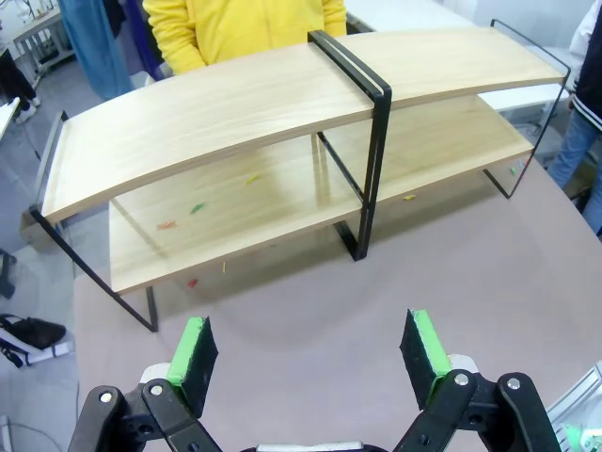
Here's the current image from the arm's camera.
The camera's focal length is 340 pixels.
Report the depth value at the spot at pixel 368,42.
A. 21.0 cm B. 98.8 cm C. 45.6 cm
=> C
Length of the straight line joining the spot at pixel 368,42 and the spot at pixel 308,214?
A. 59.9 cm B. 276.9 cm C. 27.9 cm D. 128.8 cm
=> C
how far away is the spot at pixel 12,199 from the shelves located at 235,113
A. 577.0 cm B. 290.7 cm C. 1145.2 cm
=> B
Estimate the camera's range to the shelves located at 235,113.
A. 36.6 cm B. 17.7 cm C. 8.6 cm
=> A
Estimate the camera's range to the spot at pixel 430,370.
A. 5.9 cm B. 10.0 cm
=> B
